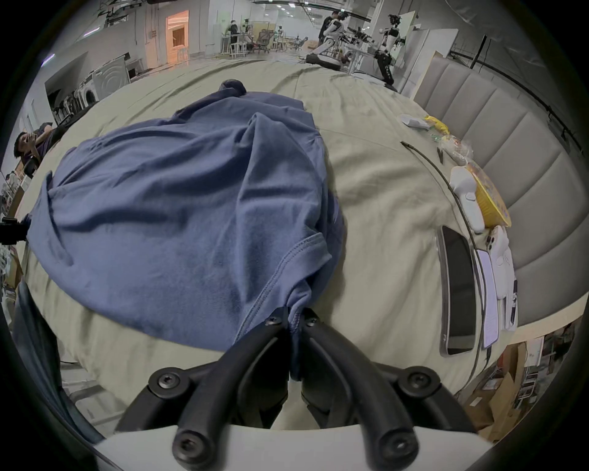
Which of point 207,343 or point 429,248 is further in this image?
point 429,248

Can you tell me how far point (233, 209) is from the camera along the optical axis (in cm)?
14.7

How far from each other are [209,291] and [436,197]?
31.9 centimetres

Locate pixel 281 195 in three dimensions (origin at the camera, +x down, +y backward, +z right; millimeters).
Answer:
(-35, -149, -11)

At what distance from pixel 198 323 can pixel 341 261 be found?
0.13 m

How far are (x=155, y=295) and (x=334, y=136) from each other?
0.29 metres

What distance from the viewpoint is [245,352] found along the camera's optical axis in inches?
2.40

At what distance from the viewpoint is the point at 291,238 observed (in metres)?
0.13

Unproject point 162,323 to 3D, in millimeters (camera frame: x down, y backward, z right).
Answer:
(70, -101, -105)

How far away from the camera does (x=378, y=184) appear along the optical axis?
0.19 m

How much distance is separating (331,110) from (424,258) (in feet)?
0.99

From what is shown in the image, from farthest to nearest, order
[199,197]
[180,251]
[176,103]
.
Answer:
1. [176,103]
2. [199,197]
3. [180,251]

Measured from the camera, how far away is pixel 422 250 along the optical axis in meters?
0.16

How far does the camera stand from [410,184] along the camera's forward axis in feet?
0.69

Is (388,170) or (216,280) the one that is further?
(388,170)

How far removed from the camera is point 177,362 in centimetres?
9.4

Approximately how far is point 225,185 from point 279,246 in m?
0.09

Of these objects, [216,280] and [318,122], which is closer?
[216,280]

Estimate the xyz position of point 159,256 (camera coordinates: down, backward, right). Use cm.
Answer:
(1.8, -12.2, -11.8)

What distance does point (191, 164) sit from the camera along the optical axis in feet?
0.53

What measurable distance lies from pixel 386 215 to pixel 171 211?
8.65 inches

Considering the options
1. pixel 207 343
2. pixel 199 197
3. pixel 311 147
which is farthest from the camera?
pixel 311 147

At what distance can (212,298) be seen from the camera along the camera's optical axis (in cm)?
11.5
